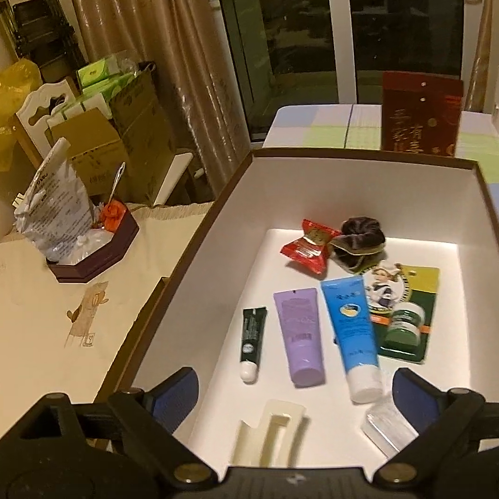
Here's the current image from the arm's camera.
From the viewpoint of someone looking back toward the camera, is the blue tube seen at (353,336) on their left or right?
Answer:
left
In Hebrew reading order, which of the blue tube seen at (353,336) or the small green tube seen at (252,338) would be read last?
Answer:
the small green tube
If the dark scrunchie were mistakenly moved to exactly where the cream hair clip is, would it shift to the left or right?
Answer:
left
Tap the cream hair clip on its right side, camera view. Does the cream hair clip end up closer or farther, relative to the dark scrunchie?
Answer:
farther
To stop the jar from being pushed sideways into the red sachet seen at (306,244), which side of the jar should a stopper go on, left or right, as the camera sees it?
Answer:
left
